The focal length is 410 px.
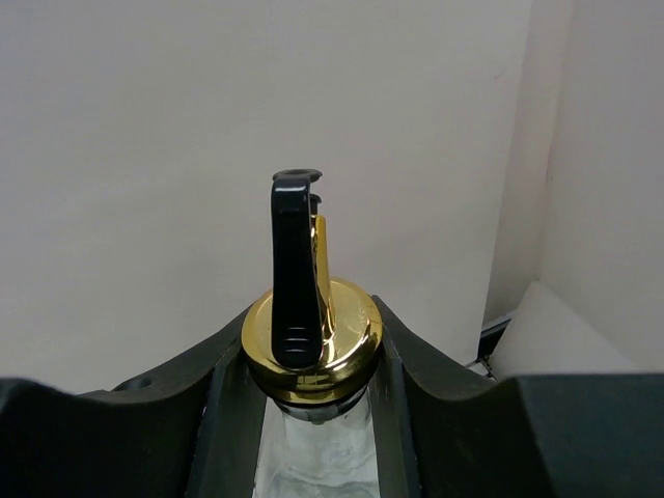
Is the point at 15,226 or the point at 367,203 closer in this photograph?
the point at 15,226

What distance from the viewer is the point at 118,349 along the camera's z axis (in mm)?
367

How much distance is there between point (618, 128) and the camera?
1.185 feet

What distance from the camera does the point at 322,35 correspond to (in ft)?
0.970

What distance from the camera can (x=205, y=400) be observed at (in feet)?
0.239

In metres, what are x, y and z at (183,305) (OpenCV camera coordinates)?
(-0.135, 0.048, 0.367)

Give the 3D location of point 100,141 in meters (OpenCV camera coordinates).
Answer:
(-0.157, -0.074, 0.273)

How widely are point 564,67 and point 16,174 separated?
46.8 cm

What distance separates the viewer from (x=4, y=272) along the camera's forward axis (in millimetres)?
292

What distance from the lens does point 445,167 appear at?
15.75 inches

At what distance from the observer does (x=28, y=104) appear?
248 millimetres

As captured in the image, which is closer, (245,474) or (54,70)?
(245,474)

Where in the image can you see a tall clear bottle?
(311, 337)

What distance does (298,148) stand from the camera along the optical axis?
33.1 centimetres

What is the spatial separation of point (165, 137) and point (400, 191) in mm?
213

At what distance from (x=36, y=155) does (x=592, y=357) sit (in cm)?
58.2

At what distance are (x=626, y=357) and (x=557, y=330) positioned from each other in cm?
10.2

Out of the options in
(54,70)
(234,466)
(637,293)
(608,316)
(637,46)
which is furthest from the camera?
(608,316)
